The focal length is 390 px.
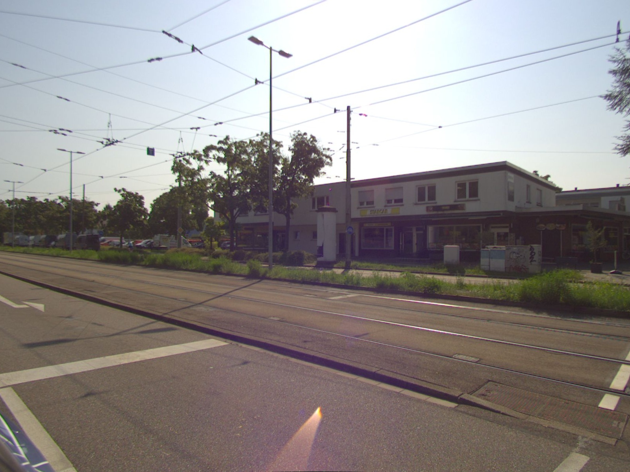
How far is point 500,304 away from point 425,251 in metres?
22.8

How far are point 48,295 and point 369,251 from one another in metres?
27.4

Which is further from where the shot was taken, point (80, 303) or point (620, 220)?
point (620, 220)

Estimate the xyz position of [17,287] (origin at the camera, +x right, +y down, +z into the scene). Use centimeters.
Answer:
(-1122, 188, 1496)

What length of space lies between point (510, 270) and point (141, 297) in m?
17.8

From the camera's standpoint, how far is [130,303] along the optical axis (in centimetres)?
1023

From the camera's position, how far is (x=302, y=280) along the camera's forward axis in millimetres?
14991

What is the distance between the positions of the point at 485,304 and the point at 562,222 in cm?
2105

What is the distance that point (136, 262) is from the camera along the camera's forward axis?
26.1 meters

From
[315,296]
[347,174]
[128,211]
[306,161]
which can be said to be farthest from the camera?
[128,211]

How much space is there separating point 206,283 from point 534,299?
11427 millimetres

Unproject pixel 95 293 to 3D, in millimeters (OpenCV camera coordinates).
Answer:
(-6749, 1731, 12197)

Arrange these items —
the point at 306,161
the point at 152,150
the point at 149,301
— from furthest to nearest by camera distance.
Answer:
the point at 306,161, the point at 152,150, the point at 149,301

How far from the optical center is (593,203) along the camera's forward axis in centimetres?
4178

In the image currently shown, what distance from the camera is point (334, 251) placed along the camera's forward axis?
28769 millimetres

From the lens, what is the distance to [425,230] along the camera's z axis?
32.6 m

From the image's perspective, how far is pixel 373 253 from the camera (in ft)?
119

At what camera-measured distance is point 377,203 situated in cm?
3354

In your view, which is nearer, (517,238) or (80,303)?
(80,303)

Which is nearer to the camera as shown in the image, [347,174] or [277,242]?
[347,174]

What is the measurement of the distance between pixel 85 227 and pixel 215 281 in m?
65.6

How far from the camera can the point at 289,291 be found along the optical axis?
42.4ft

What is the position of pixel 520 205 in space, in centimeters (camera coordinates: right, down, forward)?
(1523, -222, 2883)
